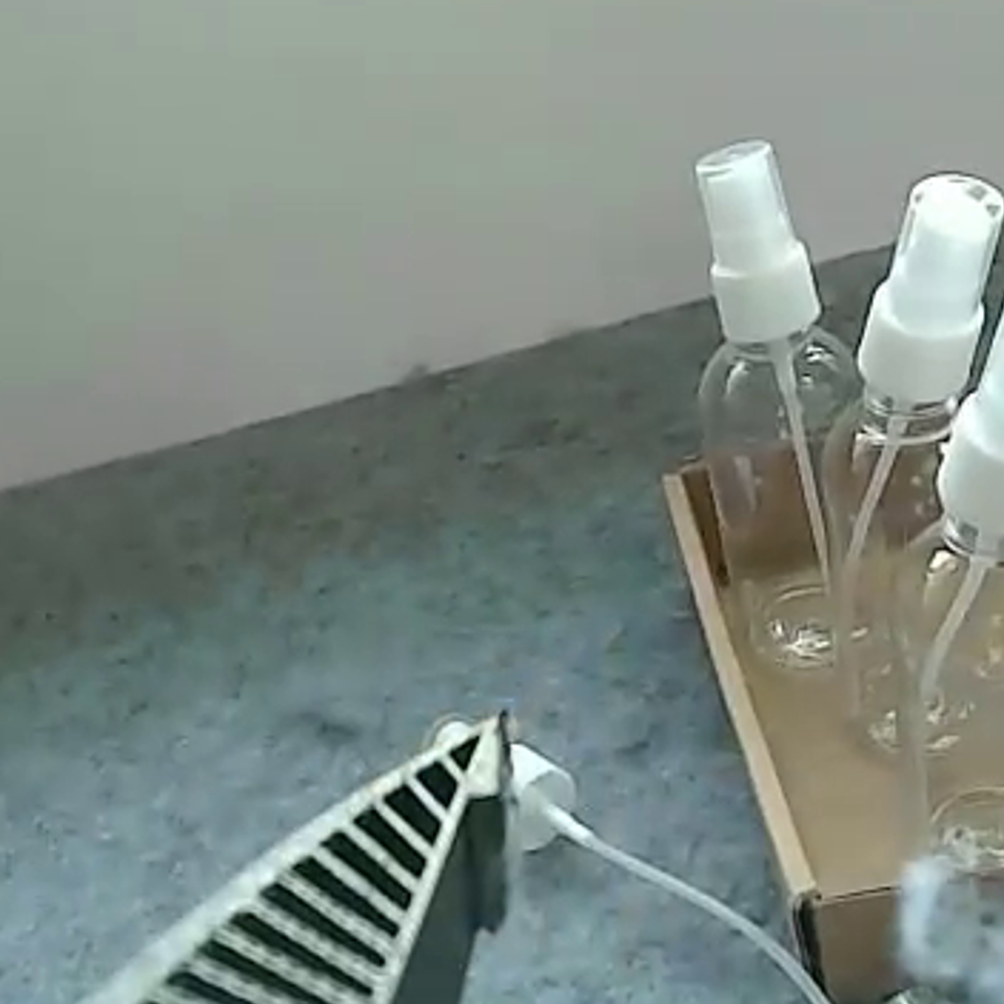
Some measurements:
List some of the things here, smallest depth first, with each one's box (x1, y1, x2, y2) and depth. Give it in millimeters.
1. clear spray bottle: [824, 174, 1004, 750], 246 mm
2. white spray nozzle: [696, 140, 821, 342], 283 mm
3. clear spray bottle: [696, 143, 859, 670], 298 mm

